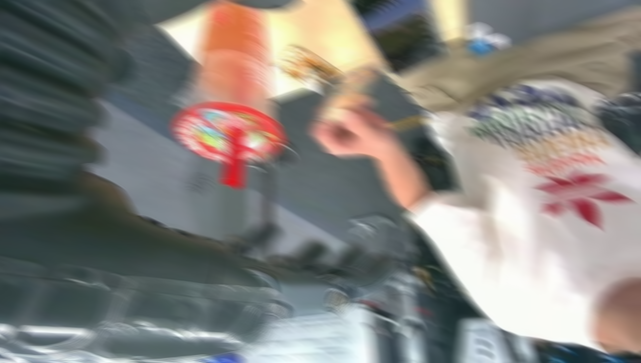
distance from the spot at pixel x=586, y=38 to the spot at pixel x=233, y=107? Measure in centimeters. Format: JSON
{"result_cm": 69.1}
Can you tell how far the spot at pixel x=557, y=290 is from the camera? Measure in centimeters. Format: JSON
{"result_cm": 50.6}
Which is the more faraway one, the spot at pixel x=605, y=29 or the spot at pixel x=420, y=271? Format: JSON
{"result": "spot at pixel x=420, y=271"}
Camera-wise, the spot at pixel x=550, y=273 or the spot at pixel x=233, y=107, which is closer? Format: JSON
{"result": "spot at pixel x=233, y=107"}
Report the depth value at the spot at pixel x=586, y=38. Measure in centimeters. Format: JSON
{"result_cm": 60.0}
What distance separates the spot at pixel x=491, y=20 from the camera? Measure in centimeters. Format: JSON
{"result_cm": 39.4}
